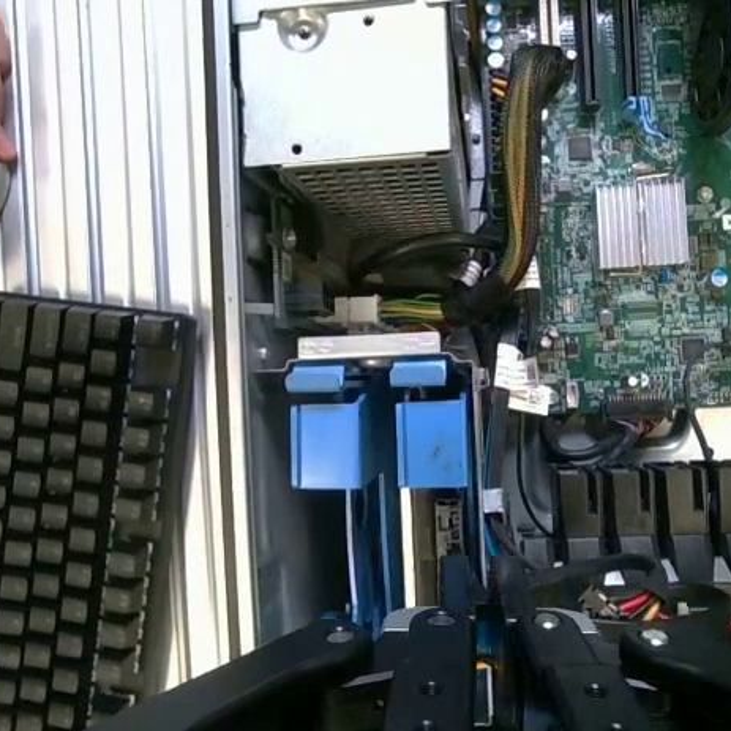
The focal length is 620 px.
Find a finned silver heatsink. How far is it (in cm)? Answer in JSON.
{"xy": [643, 212], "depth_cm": 31.0}
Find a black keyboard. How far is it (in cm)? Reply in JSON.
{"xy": [67, 457], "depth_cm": 33.6}
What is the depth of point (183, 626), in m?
0.369
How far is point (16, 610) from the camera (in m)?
0.338
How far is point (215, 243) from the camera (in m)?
0.183
